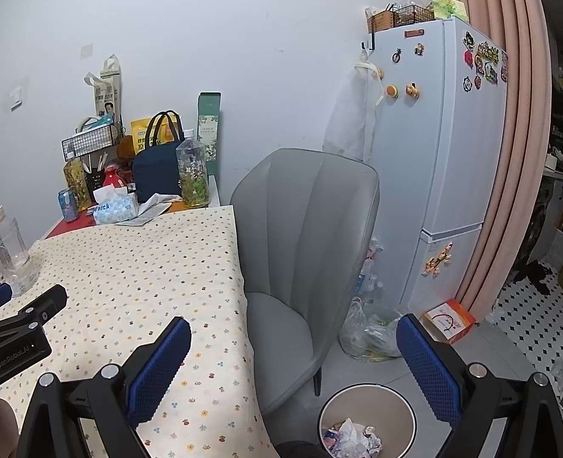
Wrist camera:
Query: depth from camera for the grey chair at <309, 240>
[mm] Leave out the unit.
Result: 708
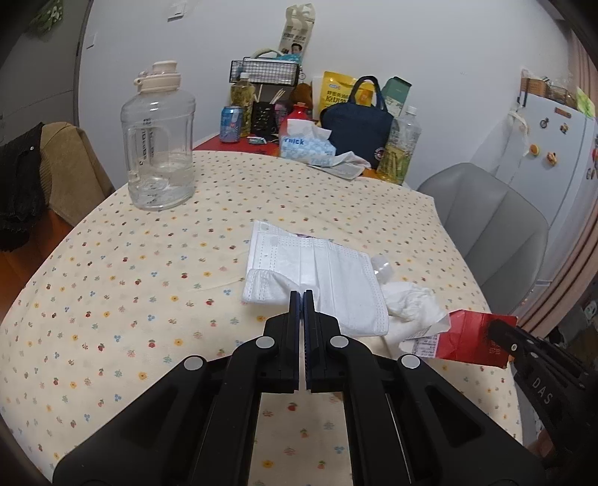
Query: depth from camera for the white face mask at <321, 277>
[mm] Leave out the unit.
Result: 150
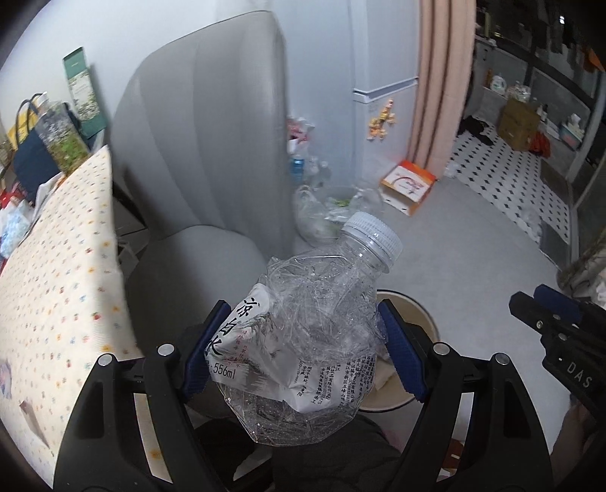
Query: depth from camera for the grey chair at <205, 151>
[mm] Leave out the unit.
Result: 413
